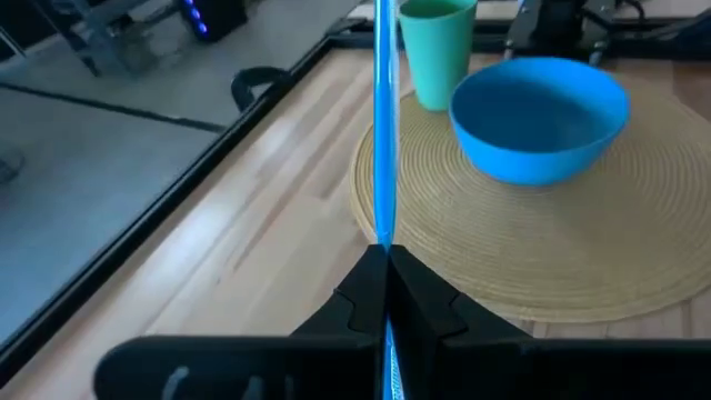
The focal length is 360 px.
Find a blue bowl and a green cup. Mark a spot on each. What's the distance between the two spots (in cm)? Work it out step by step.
Blue bowl: at (539, 109), depth ≈ 38.5 cm
Green cup: at (436, 20), depth ≈ 36.4 cm
Offset across the image ≈ 14.4 cm
Depth offset = 38.5 - 36.4 = 2.1 cm
Straight-line distance = sqrt(offset across the image^2 + depth offset^2) = sqrt(14.4^2 + 2.1^2) = 14.6 cm
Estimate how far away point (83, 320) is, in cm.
36.1
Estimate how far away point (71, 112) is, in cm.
297.5
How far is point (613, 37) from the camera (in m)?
0.454
